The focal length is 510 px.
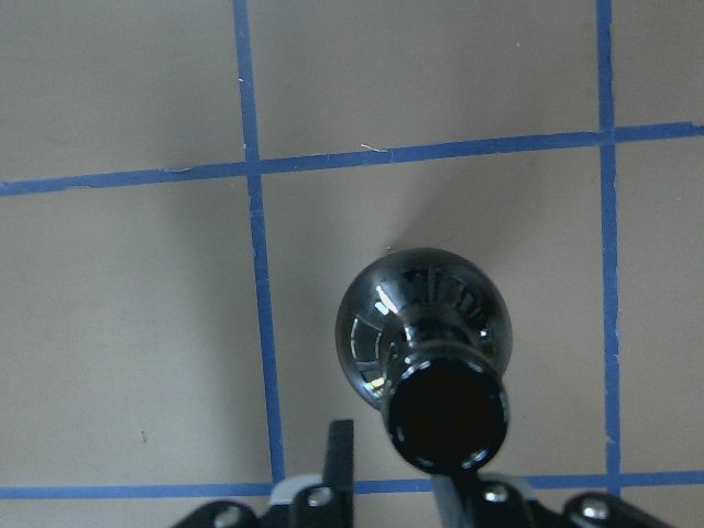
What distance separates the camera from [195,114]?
360 millimetres

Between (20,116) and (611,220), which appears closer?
(611,220)

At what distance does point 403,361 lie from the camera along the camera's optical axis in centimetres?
14.0

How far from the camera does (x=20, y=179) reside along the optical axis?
1.236ft

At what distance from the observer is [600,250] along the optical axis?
0.343m

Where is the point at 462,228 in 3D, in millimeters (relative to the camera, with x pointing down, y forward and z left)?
(-22, 350, -72)

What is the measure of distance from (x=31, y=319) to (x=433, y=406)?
1.231 ft

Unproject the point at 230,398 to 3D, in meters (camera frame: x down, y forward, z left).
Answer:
(0.103, 0.378, 0.095)

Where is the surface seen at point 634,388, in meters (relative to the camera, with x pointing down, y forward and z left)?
(0.089, 0.350, -0.190)

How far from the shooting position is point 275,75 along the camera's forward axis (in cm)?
35.2

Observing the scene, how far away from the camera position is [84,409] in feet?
1.280

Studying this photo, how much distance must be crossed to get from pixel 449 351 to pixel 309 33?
28.5 cm

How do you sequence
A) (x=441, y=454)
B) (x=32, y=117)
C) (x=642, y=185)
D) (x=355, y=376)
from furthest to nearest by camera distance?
(x=32, y=117) → (x=642, y=185) → (x=355, y=376) → (x=441, y=454)

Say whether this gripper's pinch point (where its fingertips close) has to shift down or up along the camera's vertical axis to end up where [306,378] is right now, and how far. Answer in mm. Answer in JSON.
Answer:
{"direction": "down", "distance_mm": 26}

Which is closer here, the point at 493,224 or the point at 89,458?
the point at 493,224

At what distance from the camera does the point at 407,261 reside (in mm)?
223

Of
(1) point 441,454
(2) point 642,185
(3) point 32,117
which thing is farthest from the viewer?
(3) point 32,117

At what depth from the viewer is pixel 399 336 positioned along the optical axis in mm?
171

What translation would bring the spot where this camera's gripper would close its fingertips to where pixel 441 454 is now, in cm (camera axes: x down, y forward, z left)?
(-0.9, -2.7, -1.1)

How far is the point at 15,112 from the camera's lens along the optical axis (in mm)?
372

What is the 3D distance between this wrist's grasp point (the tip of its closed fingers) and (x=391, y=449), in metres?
0.226

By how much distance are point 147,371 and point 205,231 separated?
0.379 feet

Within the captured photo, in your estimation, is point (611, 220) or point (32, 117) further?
point (32, 117)

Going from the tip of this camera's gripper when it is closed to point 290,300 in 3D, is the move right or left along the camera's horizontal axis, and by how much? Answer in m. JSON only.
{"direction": "left", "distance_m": 0.060}

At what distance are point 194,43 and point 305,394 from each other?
26.2 centimetres

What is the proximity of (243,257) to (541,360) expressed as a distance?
223mm

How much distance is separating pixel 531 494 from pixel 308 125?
30.6 cm
